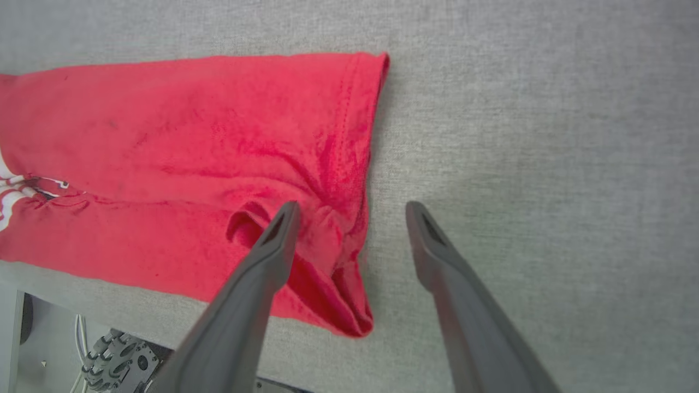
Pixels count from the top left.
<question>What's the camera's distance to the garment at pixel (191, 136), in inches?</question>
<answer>It's about 6.1 in away.</answer>
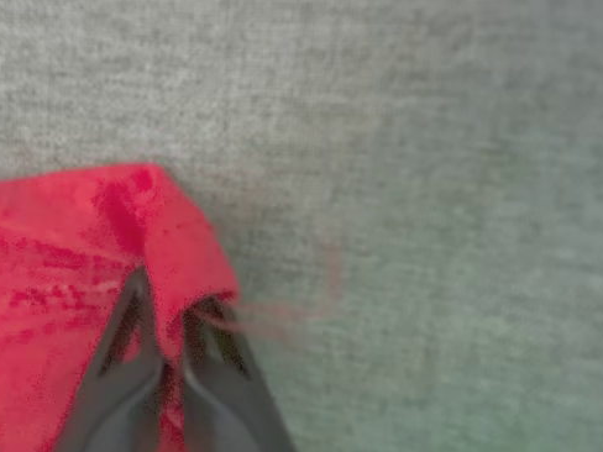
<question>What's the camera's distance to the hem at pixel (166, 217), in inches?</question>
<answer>It's about 3.3 in away.</answer>
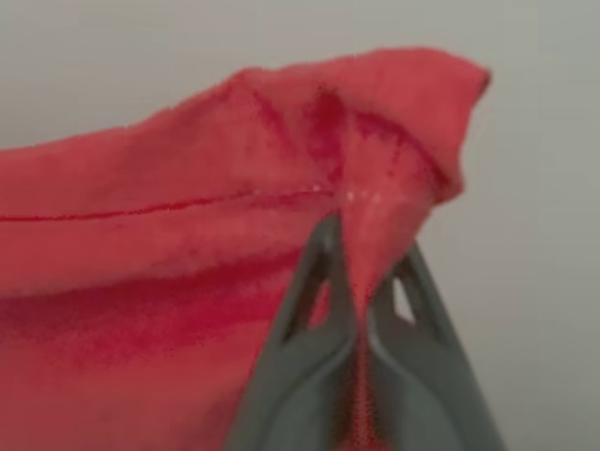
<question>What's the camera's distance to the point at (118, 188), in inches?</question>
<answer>It's about 5.7 in away.</answer>
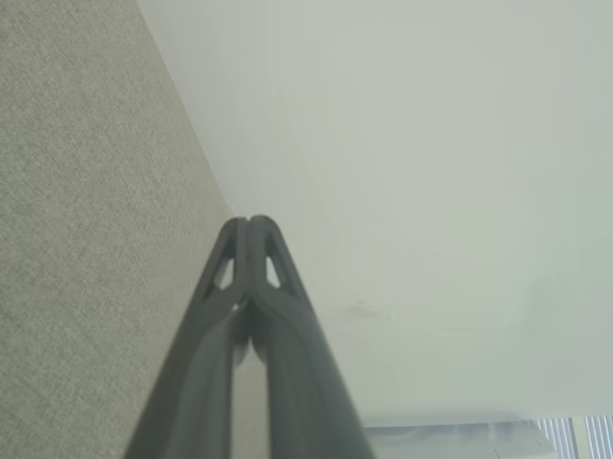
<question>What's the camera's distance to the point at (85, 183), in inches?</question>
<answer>It's about 9.1 in away.</answer>
